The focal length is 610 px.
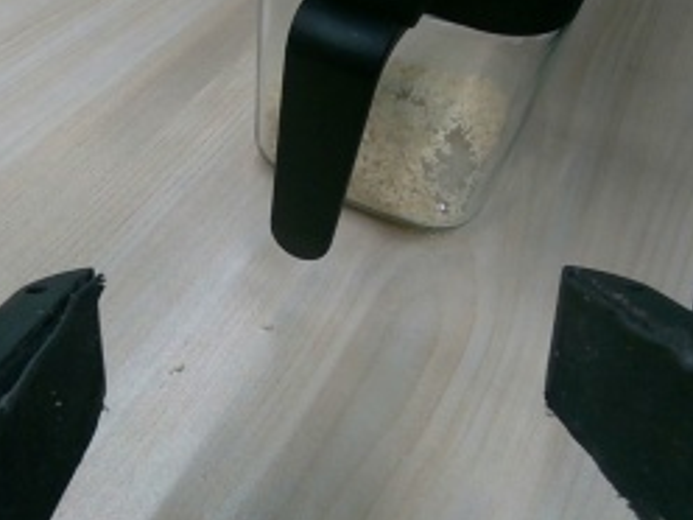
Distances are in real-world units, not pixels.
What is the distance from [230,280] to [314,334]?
0.027 meters

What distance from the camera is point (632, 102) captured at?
0.230 metres

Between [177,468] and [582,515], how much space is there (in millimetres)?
89

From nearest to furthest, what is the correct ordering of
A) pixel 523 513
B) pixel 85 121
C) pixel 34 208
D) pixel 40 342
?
pixel 40 342, pixel 523 513, pixel 34 208, pixel 85 121

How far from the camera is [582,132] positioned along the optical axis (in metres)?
0.217

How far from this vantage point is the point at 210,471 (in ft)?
0.431

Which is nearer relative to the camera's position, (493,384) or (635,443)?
(635,443)

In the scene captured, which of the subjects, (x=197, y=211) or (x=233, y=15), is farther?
(x=233, y=15)

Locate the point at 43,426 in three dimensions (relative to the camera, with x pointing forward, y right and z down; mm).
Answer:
(72, -38, 21)

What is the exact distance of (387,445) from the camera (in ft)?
0.463

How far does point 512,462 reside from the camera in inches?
5.64

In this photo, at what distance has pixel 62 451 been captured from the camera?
7.9 centimetres

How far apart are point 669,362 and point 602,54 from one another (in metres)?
0.203

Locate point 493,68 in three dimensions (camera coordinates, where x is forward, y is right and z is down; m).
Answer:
(0.135, 0.031, -0.042)

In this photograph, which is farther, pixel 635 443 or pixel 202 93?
pixel 202 93

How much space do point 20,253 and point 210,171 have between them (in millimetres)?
60

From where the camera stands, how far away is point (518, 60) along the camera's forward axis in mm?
134

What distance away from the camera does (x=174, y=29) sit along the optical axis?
22.4 centimetres

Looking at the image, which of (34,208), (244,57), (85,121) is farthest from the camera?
(244,57)

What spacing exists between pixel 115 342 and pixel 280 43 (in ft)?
0.276

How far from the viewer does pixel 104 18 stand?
0.224m

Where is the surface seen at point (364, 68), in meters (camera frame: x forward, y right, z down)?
(0.110, 0.003, -0.035)
